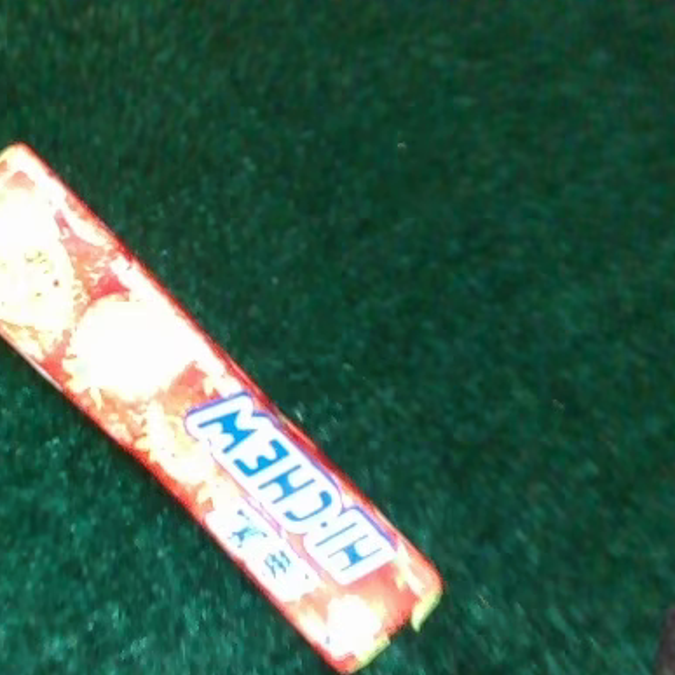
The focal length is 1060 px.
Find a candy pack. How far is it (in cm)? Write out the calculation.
Position in the image: (180, 405)
Opposite edges: (133, 454), (229, 358)
Apparent size = √((229 − 133)² + (454 − 358)²) = 136 px
Physical size ≈ 2.7 cm
Distance = focal length × physical size ÷ apparent size = 1060 × 2.7 ÷ 136 = 21.0 cm
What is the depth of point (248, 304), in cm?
22.9
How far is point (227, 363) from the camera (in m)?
0.212
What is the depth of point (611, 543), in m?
0.246
